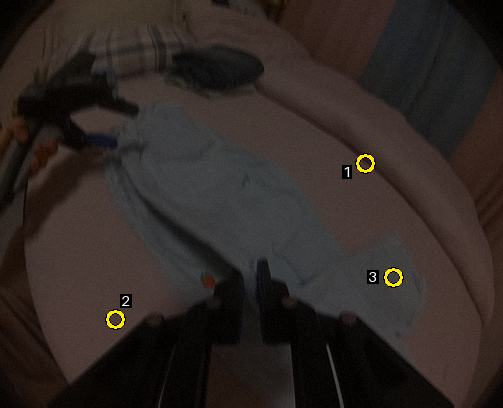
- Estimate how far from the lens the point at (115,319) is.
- 4.6 inches
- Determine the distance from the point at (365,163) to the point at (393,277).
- 11.9 inches
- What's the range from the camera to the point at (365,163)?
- 15.9 inches
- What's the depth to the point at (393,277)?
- 8.1 inches
